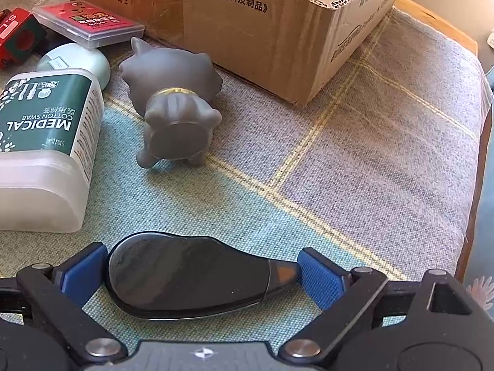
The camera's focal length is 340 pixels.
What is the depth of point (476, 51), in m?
0.30
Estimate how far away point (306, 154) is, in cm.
19.5
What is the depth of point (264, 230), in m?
0.17
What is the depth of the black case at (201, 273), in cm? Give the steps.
Real size ≈ 3.2 cm
Opposite edges: (197, 318), (205, 236)
Apparent size = √((205 − 197)² + (318 − 236)²) = 82 px
Depth = focal length × real size ÷ apparent size = 340 × 3.2 ÷ 82 = 13.3 cm
